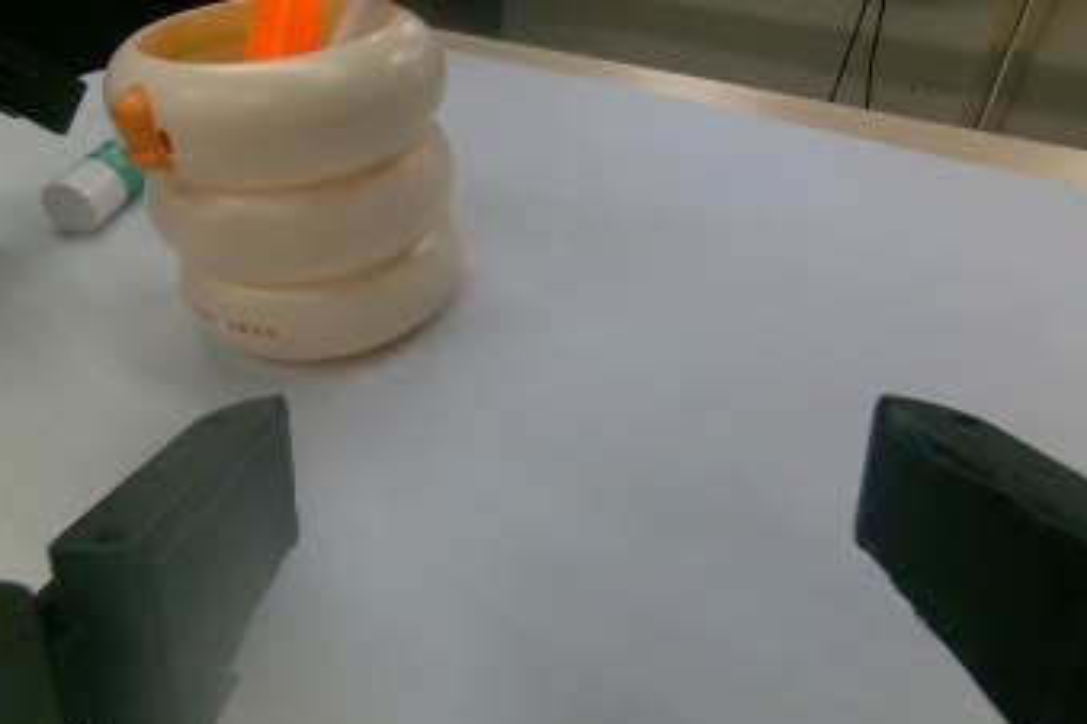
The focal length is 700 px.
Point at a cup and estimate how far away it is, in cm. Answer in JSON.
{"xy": [290, 148], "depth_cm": 18.6}
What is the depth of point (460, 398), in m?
0.223
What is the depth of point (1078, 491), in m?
0.071
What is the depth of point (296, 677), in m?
0.156
